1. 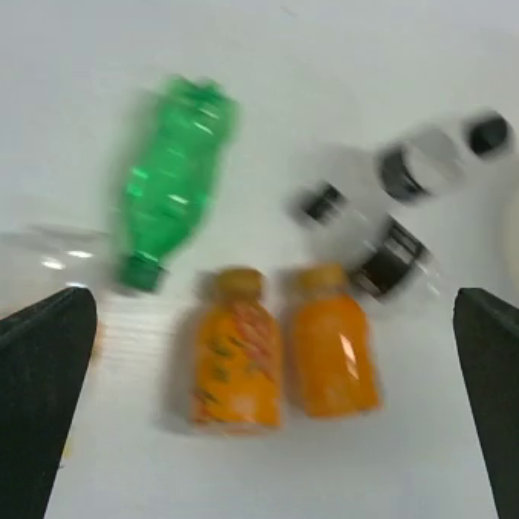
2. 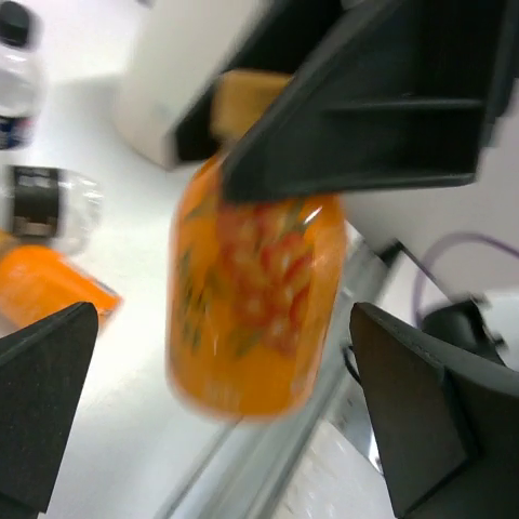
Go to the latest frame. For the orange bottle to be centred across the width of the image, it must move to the right.
